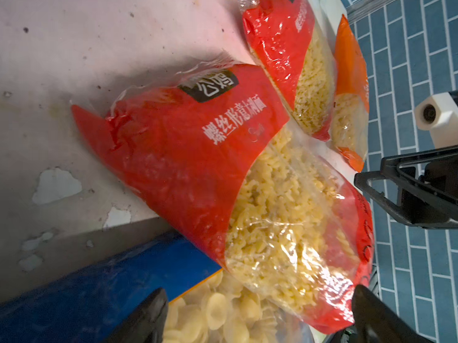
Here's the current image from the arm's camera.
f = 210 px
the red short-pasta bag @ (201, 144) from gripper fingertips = 0.080 m
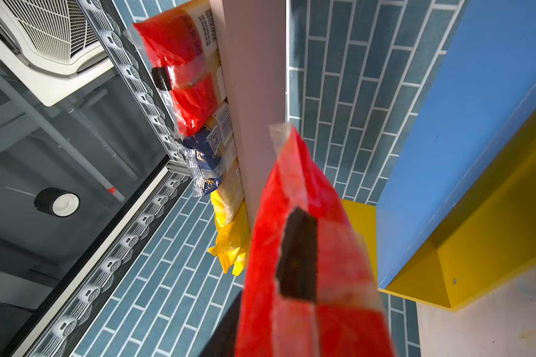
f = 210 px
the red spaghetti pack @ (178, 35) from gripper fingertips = 0.185 m
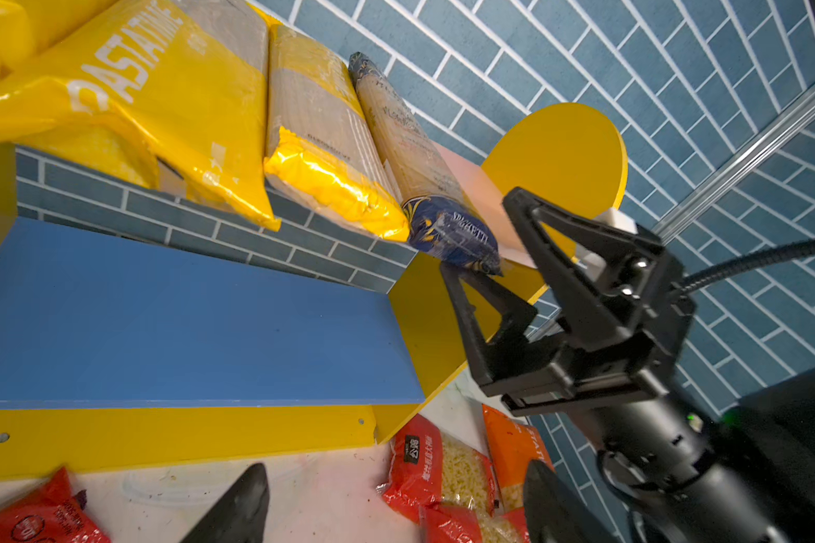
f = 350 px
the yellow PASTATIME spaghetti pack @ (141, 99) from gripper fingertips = 0.143 m
